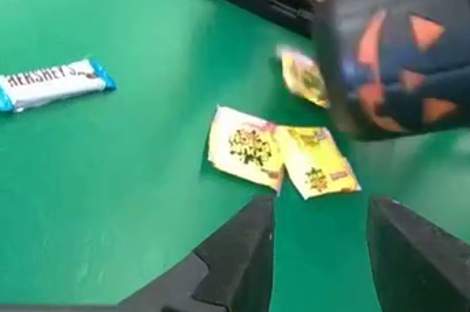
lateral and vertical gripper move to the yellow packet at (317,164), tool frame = right 1.9 centimetres, down 10.8 centimetres
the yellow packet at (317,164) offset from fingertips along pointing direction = 28.7 centimetres
